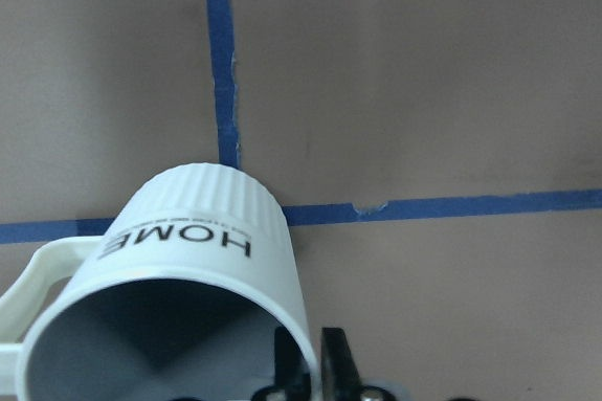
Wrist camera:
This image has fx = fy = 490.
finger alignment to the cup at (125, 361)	Left: 65 mm, then down: 7 mm.
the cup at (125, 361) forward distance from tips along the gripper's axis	13 mm.
